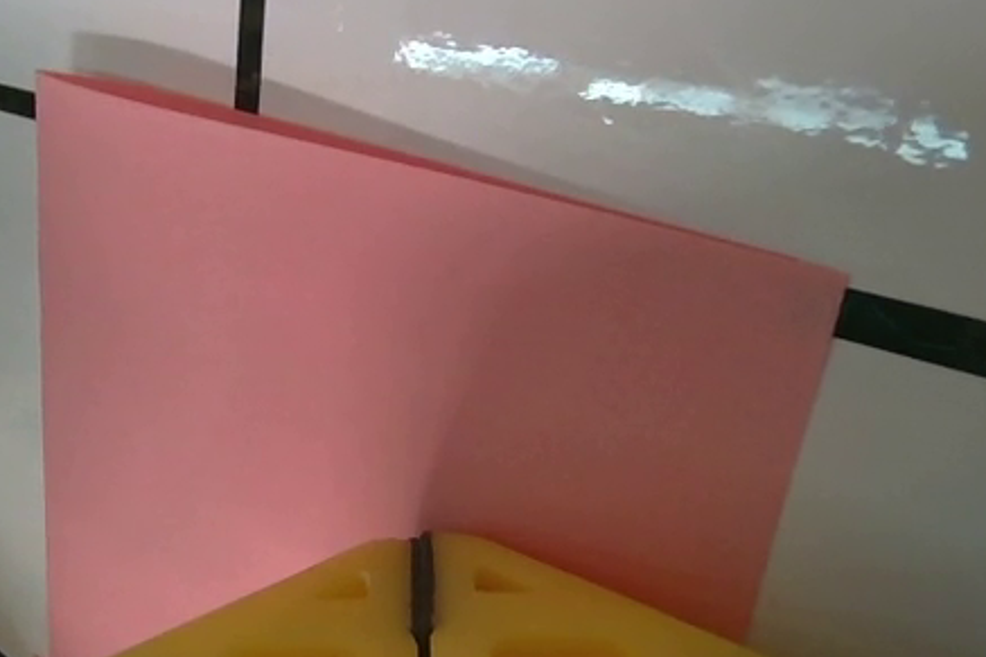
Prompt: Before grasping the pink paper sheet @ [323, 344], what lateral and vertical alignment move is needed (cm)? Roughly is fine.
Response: 1 to the left; 2 up

